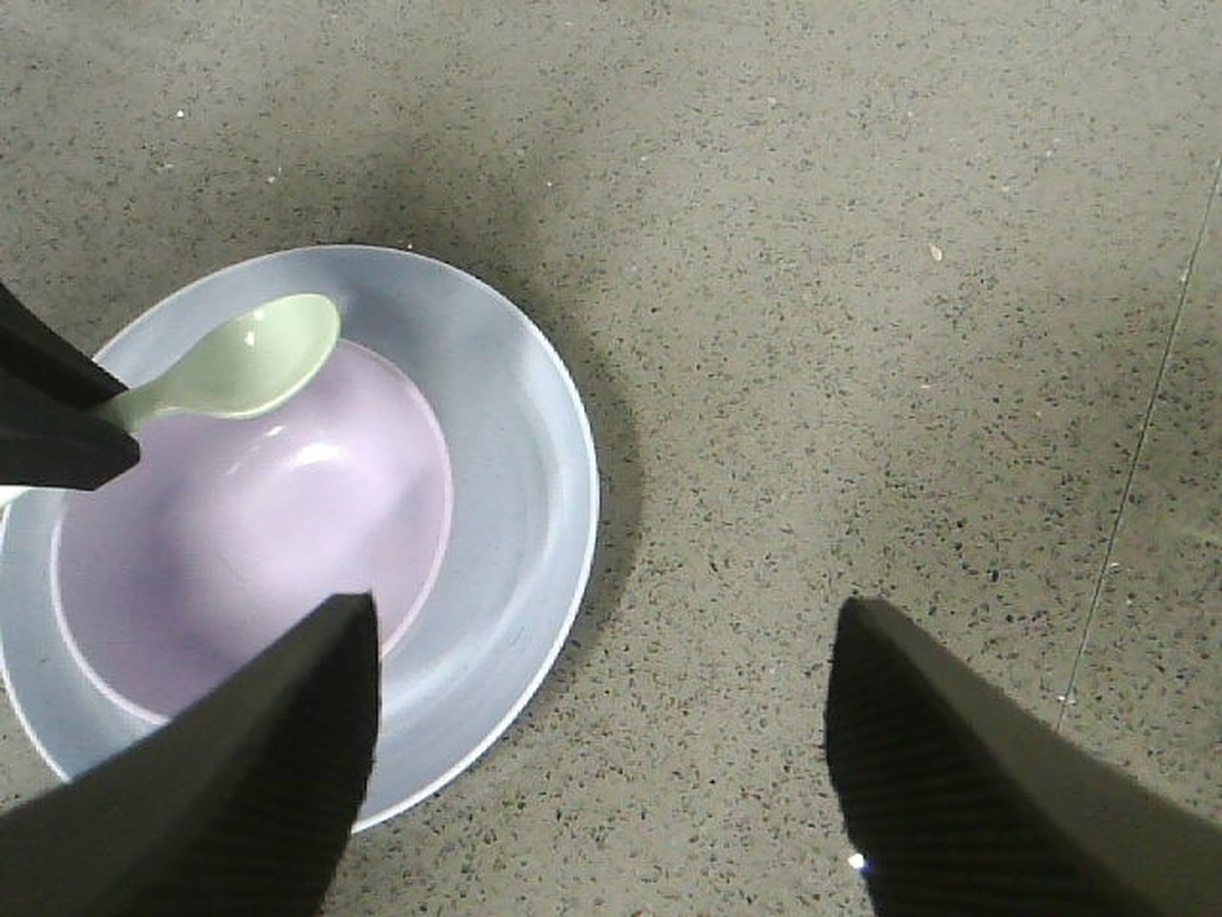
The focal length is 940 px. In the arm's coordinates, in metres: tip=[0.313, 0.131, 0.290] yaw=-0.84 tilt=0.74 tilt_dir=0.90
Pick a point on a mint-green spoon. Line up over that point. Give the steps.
Mint-green spoon: pixel (256, 358)
Going straight down, the gripper lands at: (693, 744)
Error right in the image: about -0.121 m
Error up in the image: about 0.103 m
Image right, in the arm's axes = (cos(yaw), sin(yaw)) = (cos(-0.84), sin(-0.84)) = (0.667, -0.745)
Image up, in the arm's axes = (-sin(yaw), cos(yaw)) = (0.745, 0.667)
Move = error right * image right + error up * image up = -0.121 * (0.667, -0.745) + 0.103 * (0.745, 0.667) = (-0.004, 0.159) m
New position = tip + move = (0.313, 0.131) + (-0.004, 0.159) = (0.309, 0.290) m
Distance to move = sqrt((-0.004)^2 + 0.159^2) = 0.159 m
Lined up before moving (within 0.02 m)? 0.159 >= 0.02, so no
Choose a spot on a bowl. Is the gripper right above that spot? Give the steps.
Bowl: pixel (478, 650)
Going straight down, the gripper lands at: (693, 744)
Error right in the image: about -0.074 m
Error up in the image: about 0.030 m
Image right, in the arm's axes = (cos(yaw), sin(yaw)) = (cos(-0.84), sin(-0.84)) = (0.667, -0.745)
Image up, in the arm's axes = (-sin(yaw), cos(yaw)) = (0.745, 0.667)
Move = error right * image right + error up * image up = -0.074 * (0.667, -0.745) + 0.030 * (0.745, 0.667) = (-0.027, 0.075) m
New position = tip + move = (0.313, 0.131) + (-0.027, 0.075) = (0.286, 0.206) m
Distance to move = sqrt((-0.027)^2 + 0.075^2) = 0.080 m
Lined up (within 0.02 m)? 0.080 >= 0.02, so no
